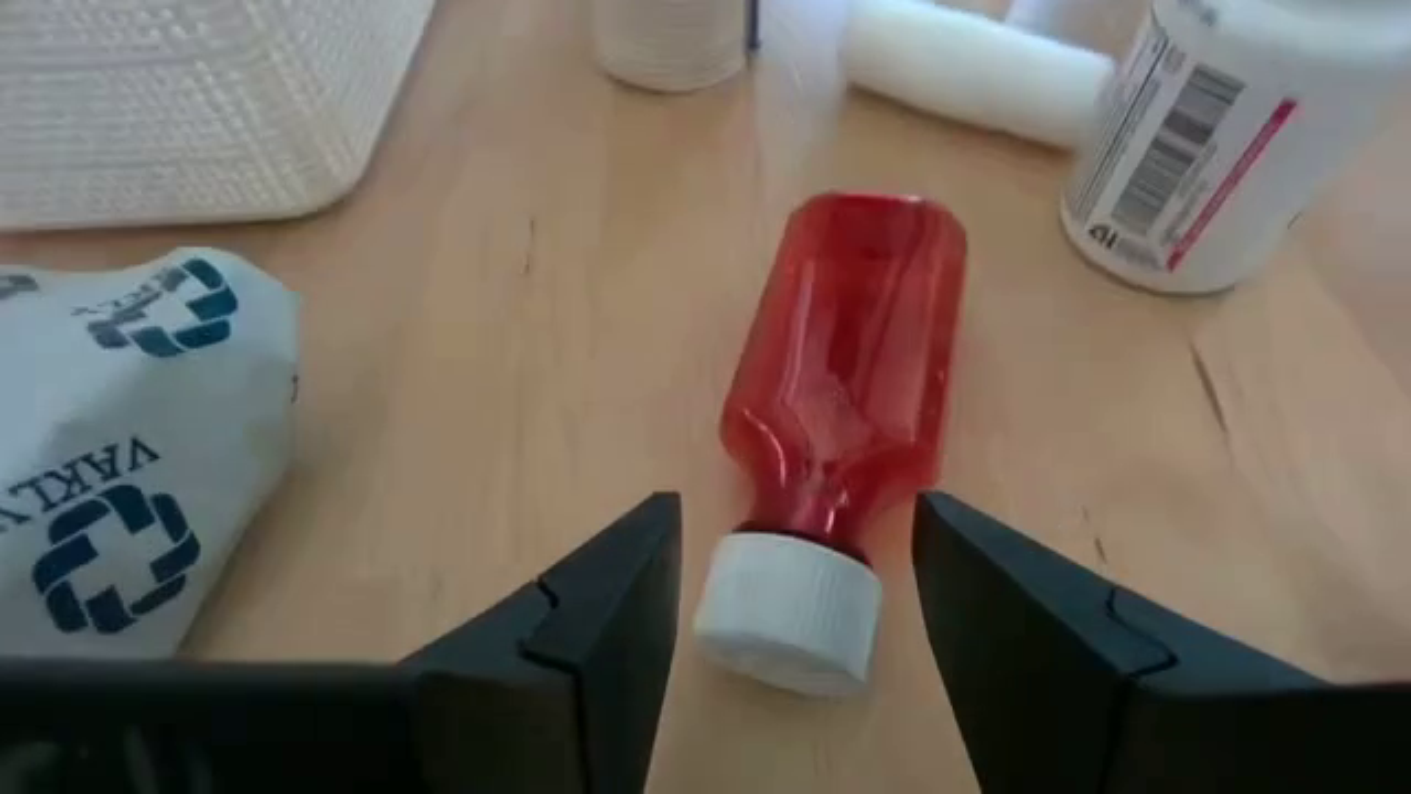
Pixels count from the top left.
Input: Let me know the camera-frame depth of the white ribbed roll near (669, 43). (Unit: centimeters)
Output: I'd say 22.6 centimeters.
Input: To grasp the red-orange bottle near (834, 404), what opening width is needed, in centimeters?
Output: I'd estimate 4.1 centimeters.
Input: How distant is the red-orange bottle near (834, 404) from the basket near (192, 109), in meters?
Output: I'd say 0.162 meters.
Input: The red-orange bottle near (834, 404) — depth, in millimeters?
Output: Somewhere near 131 millimeters.
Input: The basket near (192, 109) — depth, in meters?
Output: Around 0.164 meters.
